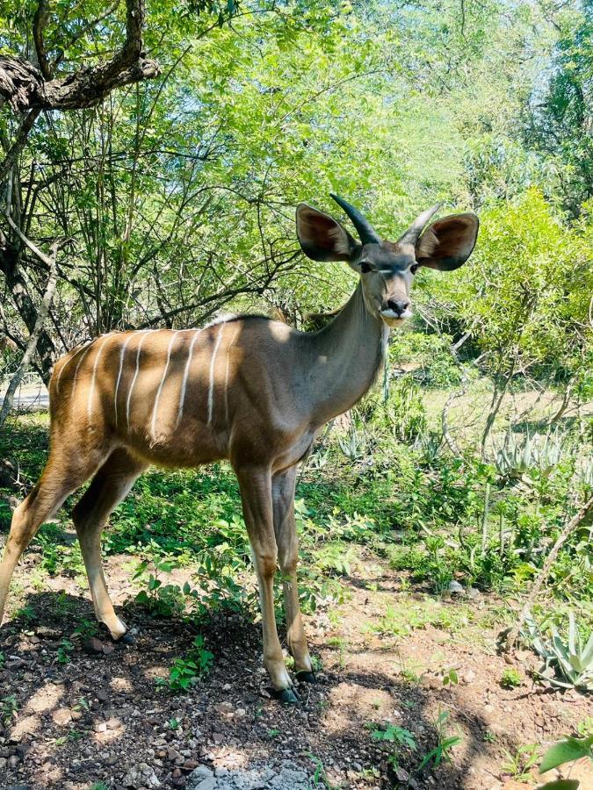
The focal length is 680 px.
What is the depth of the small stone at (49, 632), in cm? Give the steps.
Opposite edges: (35, 630), (61, 636)
Real span ≈ 12.5 cm
Apparent span = √((61 - 35)² + (636 - 630)²) = 27 px
Depth = focal length · real span / apparent span = 680 · 12.5 / 27 = 314.8 cm
